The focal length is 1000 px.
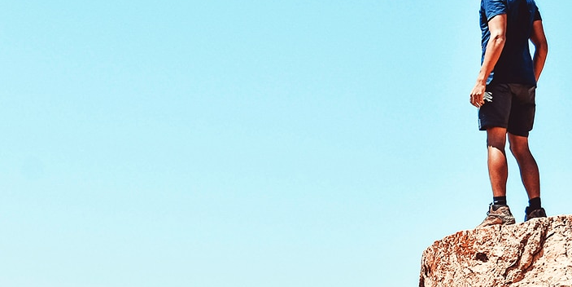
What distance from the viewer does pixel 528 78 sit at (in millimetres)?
7125

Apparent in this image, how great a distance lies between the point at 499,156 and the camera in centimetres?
689

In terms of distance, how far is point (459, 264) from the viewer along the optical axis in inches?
263

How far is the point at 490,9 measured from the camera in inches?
278

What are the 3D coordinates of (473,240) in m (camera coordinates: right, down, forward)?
(1.22, 0.63, 6.66)

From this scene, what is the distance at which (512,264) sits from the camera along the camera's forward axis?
6445 mm

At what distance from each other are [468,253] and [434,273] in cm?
31

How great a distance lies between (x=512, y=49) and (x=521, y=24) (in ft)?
0.67

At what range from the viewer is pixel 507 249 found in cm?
648

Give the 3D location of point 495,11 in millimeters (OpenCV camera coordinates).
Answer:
(1432, -898, 7016)

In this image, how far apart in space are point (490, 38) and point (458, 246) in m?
1.45

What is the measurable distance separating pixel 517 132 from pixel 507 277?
1.13 m

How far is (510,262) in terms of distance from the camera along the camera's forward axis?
6.46 meters

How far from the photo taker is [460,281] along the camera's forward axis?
6.65m

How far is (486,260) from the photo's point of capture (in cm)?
656

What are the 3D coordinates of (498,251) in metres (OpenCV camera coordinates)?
(1.35, 0.69, 6.52)

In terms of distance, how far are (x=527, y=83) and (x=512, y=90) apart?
14 centimetres

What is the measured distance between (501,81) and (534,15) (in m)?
0.61
